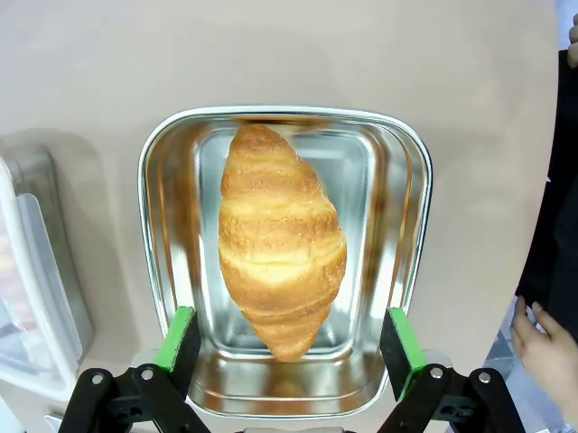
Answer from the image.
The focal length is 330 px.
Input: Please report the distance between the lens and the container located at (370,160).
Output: 176 millimetres.
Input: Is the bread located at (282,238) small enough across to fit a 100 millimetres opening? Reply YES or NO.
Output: YES.
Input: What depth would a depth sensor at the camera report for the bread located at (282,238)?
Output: 149 millimetres.
